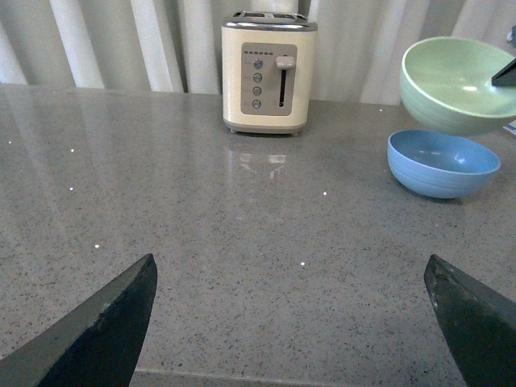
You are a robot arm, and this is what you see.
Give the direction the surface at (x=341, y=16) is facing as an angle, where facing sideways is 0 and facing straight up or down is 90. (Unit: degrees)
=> 7
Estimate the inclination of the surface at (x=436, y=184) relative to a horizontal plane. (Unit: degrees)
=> 67
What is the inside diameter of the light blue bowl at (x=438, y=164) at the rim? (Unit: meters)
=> 0.127
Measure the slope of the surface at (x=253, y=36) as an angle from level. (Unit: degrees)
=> 90
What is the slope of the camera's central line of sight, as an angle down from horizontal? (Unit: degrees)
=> 32
